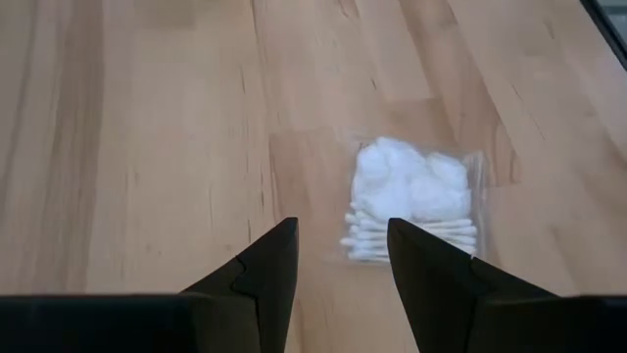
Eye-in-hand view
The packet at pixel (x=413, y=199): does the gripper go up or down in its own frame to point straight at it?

Down

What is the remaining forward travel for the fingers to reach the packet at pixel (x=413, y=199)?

Roughly 7.8 centimeters

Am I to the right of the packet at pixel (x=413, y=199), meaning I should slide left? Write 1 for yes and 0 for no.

0

